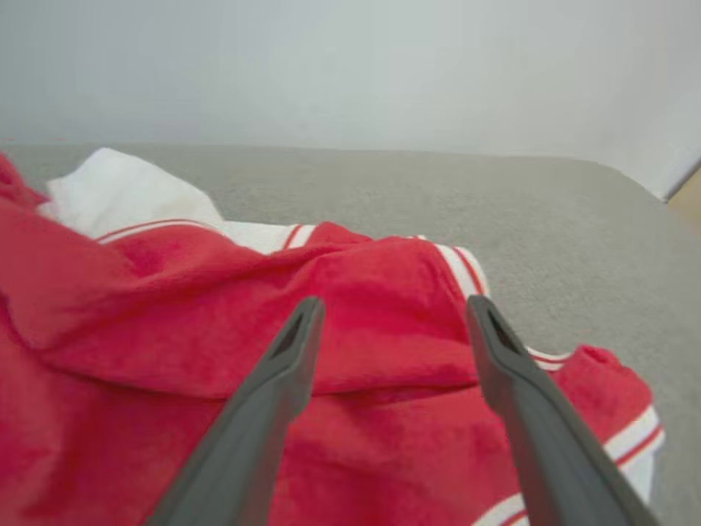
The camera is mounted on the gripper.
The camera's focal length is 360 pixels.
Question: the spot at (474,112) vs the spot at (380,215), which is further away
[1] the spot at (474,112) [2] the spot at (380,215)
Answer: [1] the spot at (474,112)

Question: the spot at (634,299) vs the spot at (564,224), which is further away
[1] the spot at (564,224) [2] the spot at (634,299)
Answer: [1] the spot at (564,224)

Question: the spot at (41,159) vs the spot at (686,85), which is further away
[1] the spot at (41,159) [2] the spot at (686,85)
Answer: [2] the spot at (686,85)

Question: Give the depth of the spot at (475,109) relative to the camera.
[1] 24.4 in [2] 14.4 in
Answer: [1] 24.4 in

